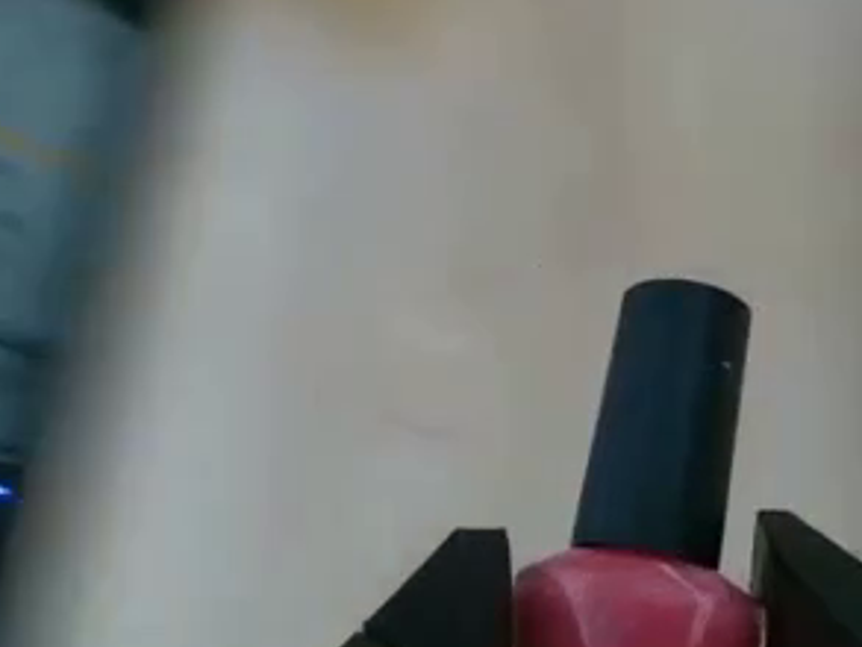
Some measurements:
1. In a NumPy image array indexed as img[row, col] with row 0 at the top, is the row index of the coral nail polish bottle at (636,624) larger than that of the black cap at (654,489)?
yes
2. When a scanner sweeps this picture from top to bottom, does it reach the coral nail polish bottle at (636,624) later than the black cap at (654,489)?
yes
